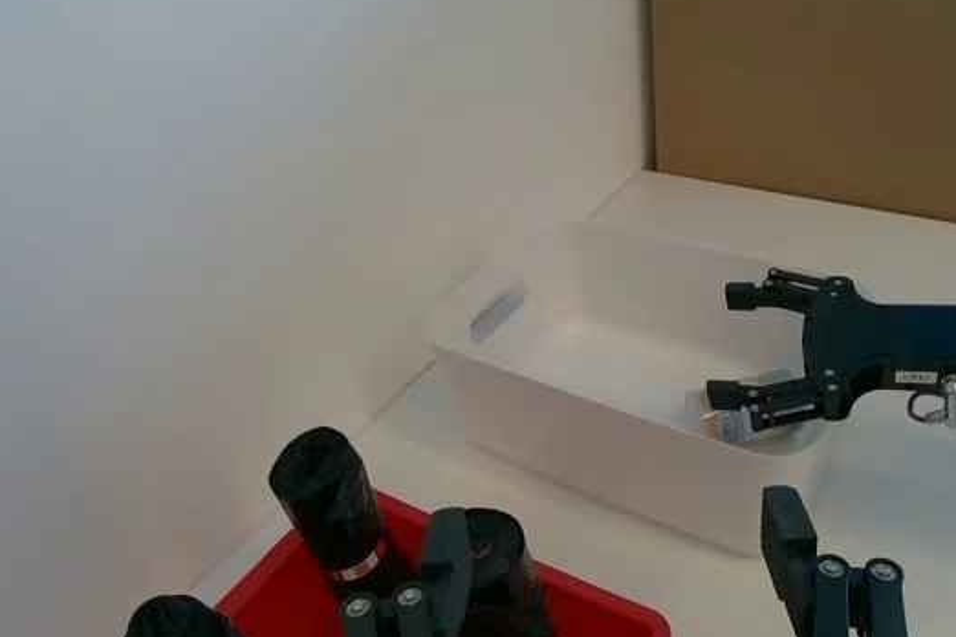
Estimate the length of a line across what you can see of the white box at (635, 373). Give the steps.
Actual size ≈ 21.5 cm
Opposite edges: (590, 493), (685, 244)
Size in pixels = √((685 − 590)² + (493 − 244)²) = 267 px
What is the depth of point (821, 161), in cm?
85.7
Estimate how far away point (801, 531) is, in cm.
15.7
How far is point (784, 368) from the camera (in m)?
0.610
